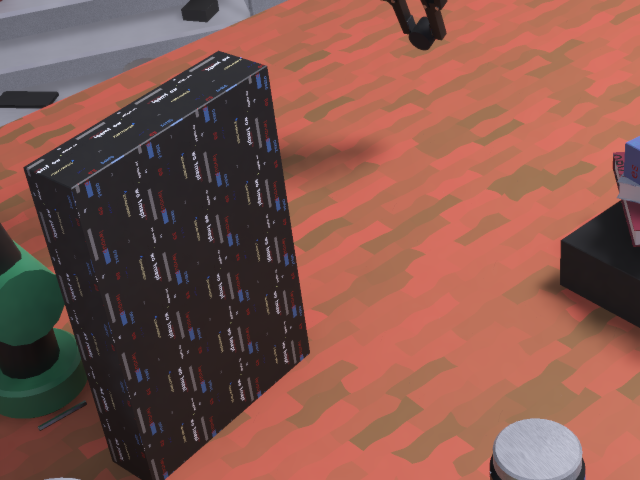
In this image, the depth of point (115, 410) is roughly 38.4 in.
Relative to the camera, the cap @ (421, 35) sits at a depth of 50.5 in.
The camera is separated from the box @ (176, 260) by 36.7 in.
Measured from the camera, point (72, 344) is 44.1 in away.
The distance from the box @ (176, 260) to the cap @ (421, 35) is 18.9 in.
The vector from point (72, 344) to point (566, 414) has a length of 18.4 in.
